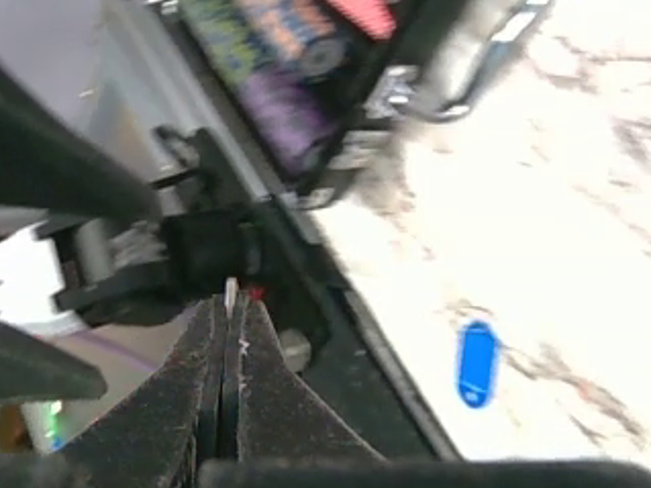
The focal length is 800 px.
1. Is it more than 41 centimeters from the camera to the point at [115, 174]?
no
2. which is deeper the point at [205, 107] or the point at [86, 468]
point at [205, 107]
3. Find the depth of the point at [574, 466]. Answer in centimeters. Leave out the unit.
3.5
